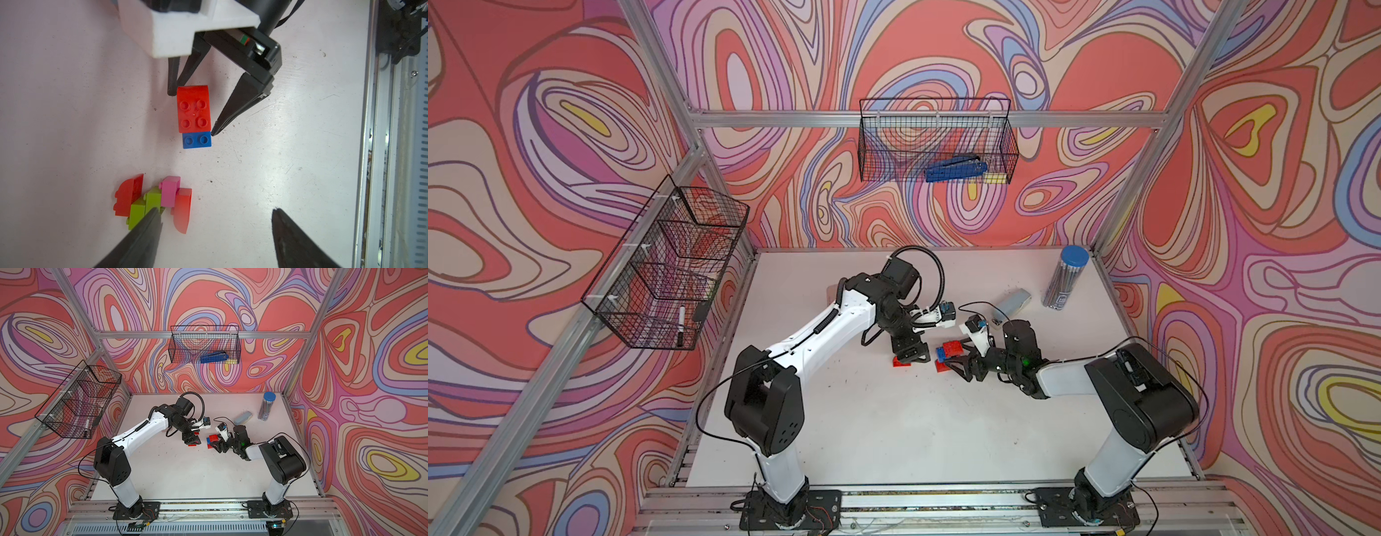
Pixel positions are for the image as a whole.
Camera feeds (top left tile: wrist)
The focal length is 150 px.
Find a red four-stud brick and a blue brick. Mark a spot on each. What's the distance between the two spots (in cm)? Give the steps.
Red four-stud brick: pixel (194, 109), depth ≈ 16.7 cm
Blue brick: pixel (196, 141), depth ≈ 17.3 cm
Gap in the image plane ≈ 3.4 cm
Depth gap = 17.3 − 16.7 = 0.6 cm
Distance = √(gap in the image plane² + depth gap²) = √(3.4² + 0.6²) = 3.5 cm
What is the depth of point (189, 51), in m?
0.086
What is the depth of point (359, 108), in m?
0.258
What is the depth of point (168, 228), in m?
0.231
